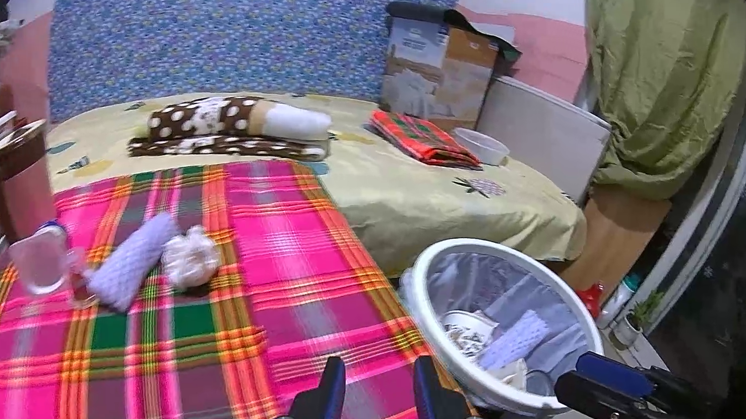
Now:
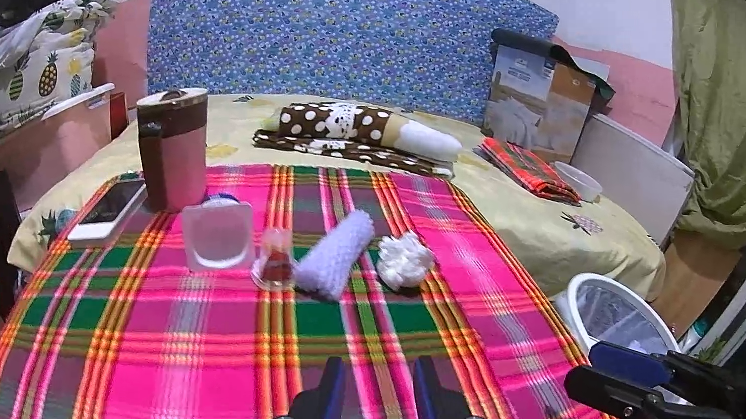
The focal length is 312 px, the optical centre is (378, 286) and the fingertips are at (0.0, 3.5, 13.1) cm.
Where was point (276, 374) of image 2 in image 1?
[71, 389]
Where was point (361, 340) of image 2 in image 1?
[138, 350]
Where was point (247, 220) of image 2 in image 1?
[55, 245]
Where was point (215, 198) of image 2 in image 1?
[43, 227]
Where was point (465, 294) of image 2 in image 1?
[263, 286]
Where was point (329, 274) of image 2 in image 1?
[110, 287]
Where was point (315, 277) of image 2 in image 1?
[100, 292]
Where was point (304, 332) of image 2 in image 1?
[96, 346]
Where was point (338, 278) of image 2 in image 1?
[124, 289]
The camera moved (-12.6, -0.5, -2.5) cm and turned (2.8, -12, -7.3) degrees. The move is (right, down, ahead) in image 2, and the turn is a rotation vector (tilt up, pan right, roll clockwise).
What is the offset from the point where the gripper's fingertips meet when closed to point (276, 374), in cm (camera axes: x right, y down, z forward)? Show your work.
In image 1: (71, 389)
Lens distortion: too large to triangulate
Depth by eye ≈ 19.1 cm
Right of the camera ≈ -6.6 cm
Down from the camera ≈ 5.8 cm
From the fingertips = (right, down, depth) - fingertips = (-6.6, 5.8, 19.1) - (0.0, 3.5, 13.1) = (-6.6, 2.3, 6.0) cm
Would closing now pinch that exact spot? no
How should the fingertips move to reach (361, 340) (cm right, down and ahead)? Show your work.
In image 1: (138, 350)
Lens distortion: too large to triangulate
Depth by eye ≈ 22.8 cm
Right of the camera = (x - centre x) * depth / focal length = (361 - 378) * 22.8 / 312 = -1.2 cm
Down from the camera = (y - centre y) * depth / focal length = (340 - 286) * 22.8 / 312 = 3.9 cm
From the fingertips = (right, down, depth) - fingertips = (-1.2, 3.9, 22.8) - (0.0, 3.5, 13.1) = (-1.2, 0.4, 9.7) cm
Would closing now pinch that exact spot? no
